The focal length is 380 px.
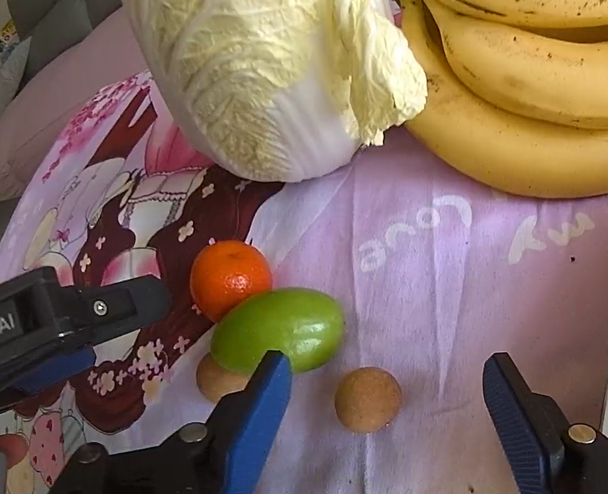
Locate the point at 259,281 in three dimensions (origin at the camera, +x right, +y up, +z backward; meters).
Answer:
(-0.021, -0.016, -0.175)

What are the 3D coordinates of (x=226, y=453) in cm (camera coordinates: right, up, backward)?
(-1.8, -4.3, -7.2)

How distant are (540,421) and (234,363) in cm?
11.7

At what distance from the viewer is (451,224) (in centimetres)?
16.1

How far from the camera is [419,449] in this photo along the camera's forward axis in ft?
0.42

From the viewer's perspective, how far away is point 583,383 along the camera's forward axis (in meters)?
0.11

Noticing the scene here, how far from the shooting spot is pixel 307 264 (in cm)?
18.8

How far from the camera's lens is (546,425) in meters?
0.07

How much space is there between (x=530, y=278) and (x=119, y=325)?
0.16 meters

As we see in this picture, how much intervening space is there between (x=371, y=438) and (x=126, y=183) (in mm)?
265

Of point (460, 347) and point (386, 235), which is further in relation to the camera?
point (386, 235)

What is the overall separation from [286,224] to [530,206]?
0.12 metres

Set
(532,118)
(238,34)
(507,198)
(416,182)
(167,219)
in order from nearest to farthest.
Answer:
(238,34) < (532,118) < (507,198) < (416,182) < (167,219)

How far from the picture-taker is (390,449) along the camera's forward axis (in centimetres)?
13.2

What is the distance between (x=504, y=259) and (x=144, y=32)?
0.17 metres

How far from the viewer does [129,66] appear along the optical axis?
0.55 metres

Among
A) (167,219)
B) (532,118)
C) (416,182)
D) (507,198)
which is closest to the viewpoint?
(532,118)

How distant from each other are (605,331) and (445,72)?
0.13 m

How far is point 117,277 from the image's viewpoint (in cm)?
25.1

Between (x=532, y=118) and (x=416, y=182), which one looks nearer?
(x=532, y=118)

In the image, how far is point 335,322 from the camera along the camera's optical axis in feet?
0.49

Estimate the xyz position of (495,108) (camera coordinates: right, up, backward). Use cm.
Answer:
(7.9, 6.0, -14.1)
